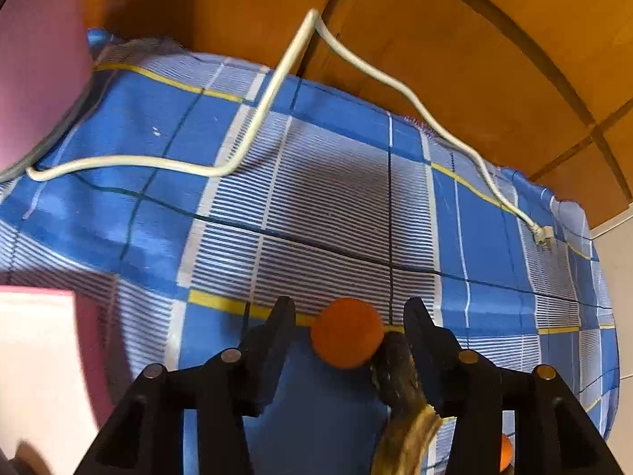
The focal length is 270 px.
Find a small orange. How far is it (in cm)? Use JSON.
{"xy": [346, 338], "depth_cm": 12.8}
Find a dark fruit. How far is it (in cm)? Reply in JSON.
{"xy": [395, 370], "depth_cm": 13.2}
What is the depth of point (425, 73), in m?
0.25
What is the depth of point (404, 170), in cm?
23.9
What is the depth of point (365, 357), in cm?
13.1
